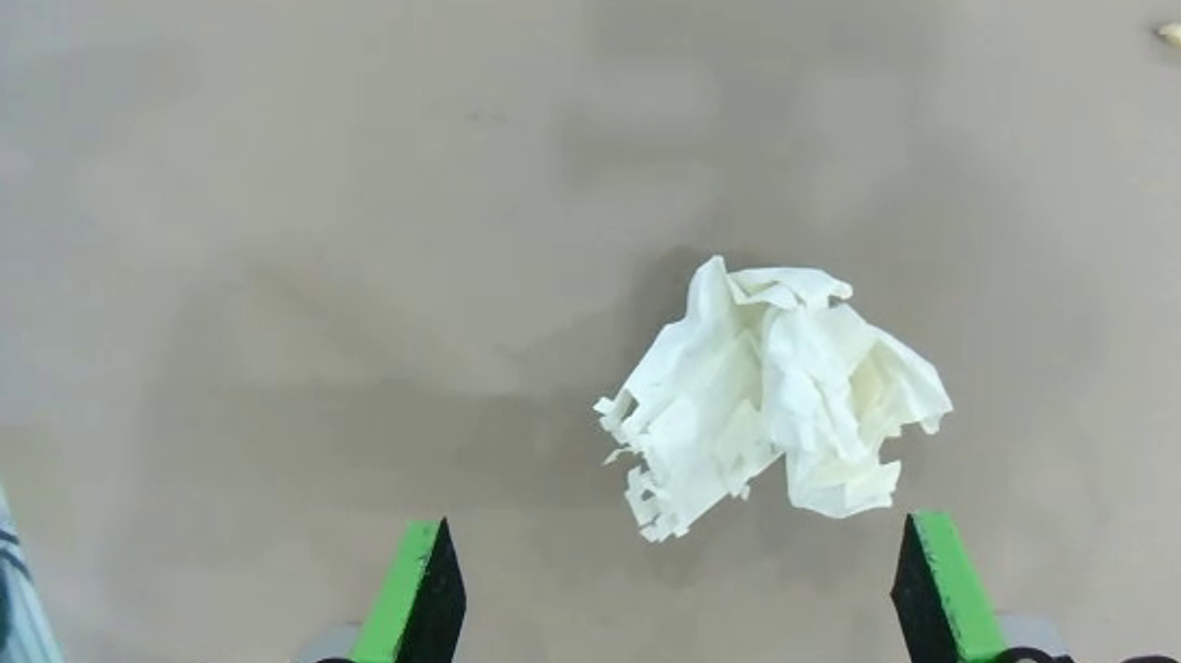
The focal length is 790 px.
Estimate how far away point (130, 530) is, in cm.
20.2
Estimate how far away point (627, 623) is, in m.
0.202
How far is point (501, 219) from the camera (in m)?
0.180
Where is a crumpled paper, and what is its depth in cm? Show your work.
Location: (771, 398)
Opposite edges: (679, 537), (852, 310)
Apparent size = sqrt((852 - 679)**2 + (537 - 310)**2) = 285 px
Real size ~ 6.3 cm
Distance from the camera = focal length * real size / apparent size = 790 * 6.3 / 285 = 17.5 cm
